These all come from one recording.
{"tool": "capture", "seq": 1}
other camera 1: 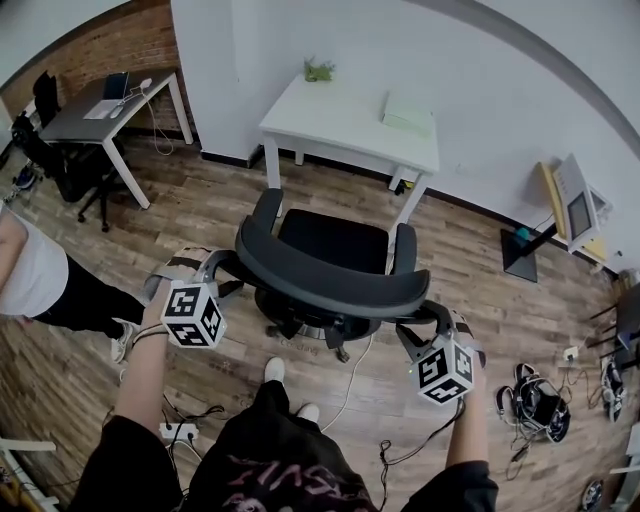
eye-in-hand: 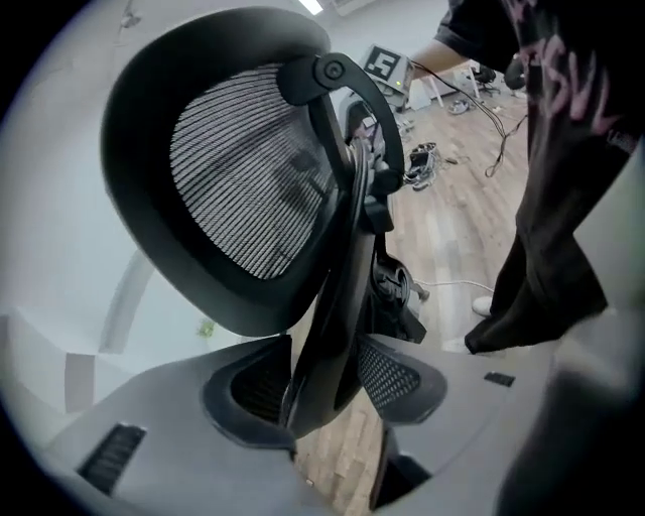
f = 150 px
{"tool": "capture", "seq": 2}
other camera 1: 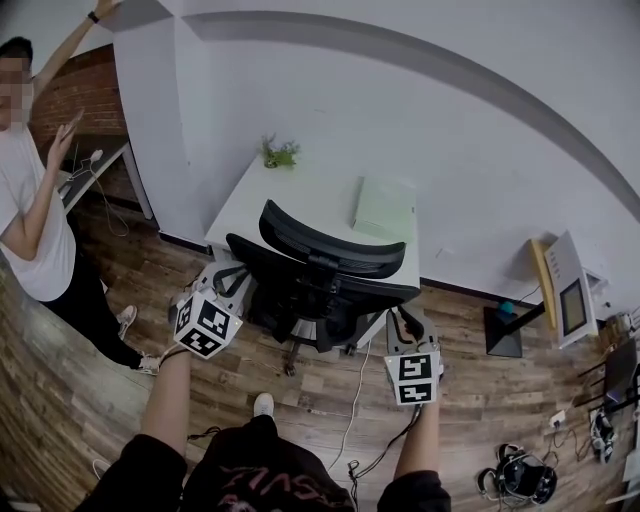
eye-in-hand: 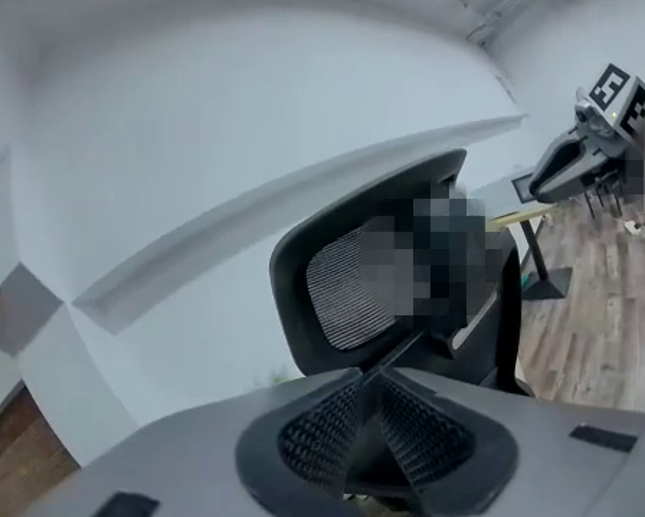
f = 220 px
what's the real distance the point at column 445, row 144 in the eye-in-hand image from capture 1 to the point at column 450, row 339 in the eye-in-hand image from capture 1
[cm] 228.6 centimetres
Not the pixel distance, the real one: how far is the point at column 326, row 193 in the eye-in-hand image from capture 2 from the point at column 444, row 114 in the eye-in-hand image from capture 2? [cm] 127.4 centimetres
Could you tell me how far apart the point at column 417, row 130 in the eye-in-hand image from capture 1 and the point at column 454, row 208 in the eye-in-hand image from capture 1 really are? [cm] 208.6 centimetres
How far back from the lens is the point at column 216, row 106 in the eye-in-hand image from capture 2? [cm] 83.3 centimetres
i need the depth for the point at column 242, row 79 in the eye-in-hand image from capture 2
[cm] 88.7 centimetres
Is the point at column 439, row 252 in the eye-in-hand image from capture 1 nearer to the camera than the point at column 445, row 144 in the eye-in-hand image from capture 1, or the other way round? the point at column 439, row 252 in the eye-in-hand image from capture 1
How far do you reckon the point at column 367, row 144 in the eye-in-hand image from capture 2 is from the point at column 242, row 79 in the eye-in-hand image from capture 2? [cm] 71.1 centimetres
